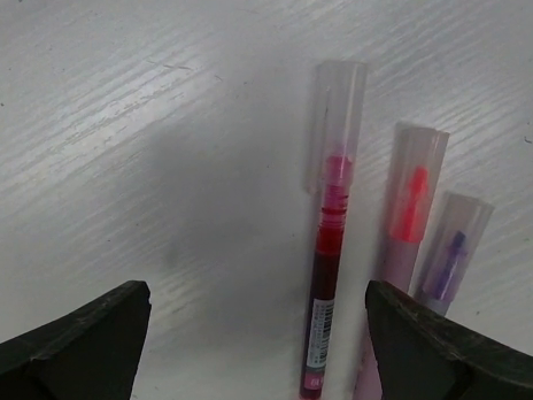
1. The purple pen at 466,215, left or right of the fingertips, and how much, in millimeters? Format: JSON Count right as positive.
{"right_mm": 76}
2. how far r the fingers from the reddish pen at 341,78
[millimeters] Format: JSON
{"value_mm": 74}
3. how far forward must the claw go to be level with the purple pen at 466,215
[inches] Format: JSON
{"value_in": 1.1}
